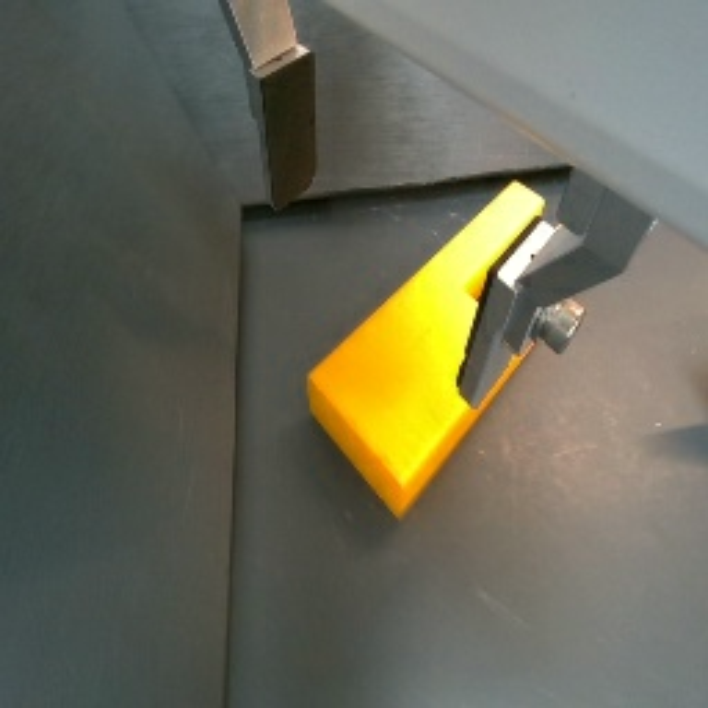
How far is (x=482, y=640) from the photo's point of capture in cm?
14.4

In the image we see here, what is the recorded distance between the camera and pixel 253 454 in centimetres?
17.9

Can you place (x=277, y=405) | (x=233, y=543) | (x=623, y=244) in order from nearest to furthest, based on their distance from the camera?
(x=623, y=244) → (x=233, y=543) → (x=277, y=405)

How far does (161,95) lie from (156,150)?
3.8 cm

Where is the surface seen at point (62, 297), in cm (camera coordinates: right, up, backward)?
(-9.1, 1.4, -13.7)

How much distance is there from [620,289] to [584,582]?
12.8 centimetres

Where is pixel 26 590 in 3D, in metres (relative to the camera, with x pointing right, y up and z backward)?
(-0.075, -0.041, -0.101)

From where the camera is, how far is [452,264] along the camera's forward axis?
0.206 metres

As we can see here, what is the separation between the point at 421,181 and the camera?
0.255 metres

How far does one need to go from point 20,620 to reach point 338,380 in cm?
11.0

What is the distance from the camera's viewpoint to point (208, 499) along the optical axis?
0.152 meters

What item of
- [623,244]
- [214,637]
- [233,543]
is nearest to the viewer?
[623,244]

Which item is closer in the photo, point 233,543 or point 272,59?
point 272,59

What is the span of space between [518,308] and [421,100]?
18.0 centimetres

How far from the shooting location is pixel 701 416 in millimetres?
187

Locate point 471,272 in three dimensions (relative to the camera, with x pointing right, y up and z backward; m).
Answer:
(0.059, 0.030, -0.203)

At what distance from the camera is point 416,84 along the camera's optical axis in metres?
0.251

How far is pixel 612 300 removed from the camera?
0.728 feet

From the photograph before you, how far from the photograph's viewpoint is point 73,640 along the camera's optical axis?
0.343 ft

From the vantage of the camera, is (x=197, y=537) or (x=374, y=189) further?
(x=374, y=189)

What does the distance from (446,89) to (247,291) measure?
14.7 centimetres

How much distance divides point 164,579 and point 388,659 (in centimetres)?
7.4
